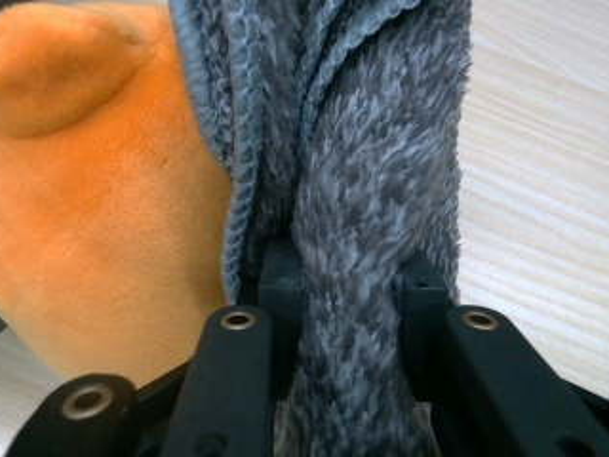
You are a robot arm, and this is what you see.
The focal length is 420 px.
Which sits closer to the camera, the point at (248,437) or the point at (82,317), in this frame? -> The point at (248,437)
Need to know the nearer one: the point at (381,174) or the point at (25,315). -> The point at (381,174)
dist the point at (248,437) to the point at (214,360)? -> 1.5 centimeters
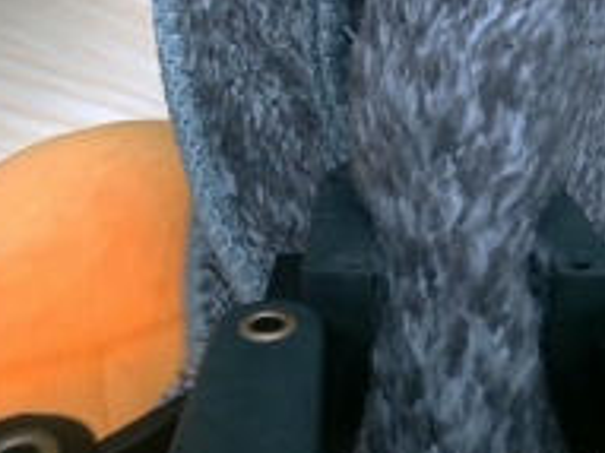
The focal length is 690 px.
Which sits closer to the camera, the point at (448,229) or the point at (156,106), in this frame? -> The point at (448,229)
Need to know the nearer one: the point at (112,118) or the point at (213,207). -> The point at (213,207)
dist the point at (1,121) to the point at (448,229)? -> 26.9 centimeters
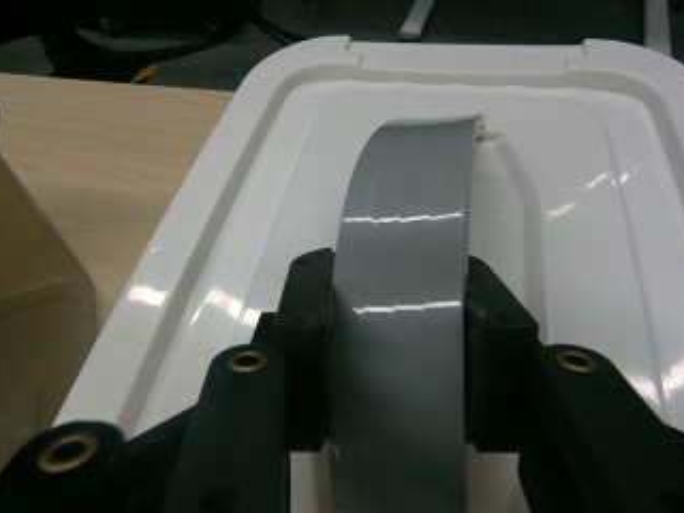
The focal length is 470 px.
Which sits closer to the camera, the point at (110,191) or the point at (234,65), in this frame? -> The point at (110,191)
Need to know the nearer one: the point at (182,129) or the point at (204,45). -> The point at (182,129)
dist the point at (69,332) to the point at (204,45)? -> 166.2 centimeters
